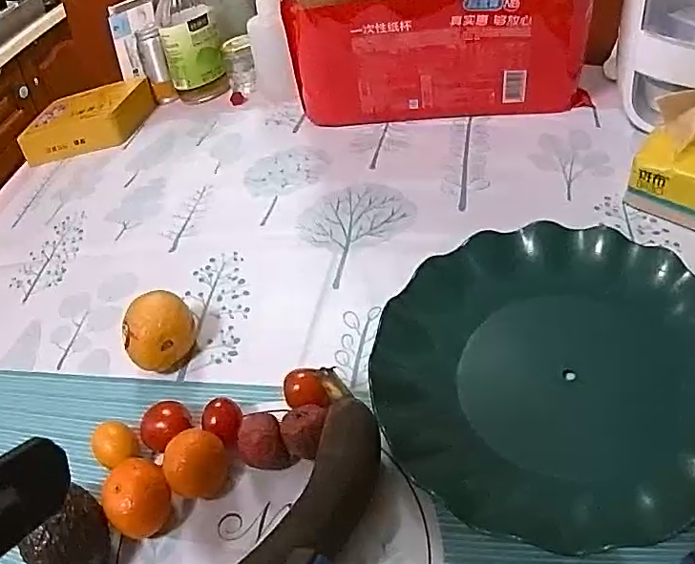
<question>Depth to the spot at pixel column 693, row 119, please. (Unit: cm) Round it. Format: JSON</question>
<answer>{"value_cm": 37}</answer>
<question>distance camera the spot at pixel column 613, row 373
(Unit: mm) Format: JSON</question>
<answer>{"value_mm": 316}</answer>
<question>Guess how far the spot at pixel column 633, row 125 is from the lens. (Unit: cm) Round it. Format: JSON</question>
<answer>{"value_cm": 52}</answer>
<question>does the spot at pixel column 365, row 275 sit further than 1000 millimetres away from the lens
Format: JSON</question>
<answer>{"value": false}</answer>
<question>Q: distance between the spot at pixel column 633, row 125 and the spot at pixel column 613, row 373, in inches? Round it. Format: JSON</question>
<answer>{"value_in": 13}</answer>
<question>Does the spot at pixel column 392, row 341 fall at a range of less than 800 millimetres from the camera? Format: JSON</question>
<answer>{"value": true}</answer>
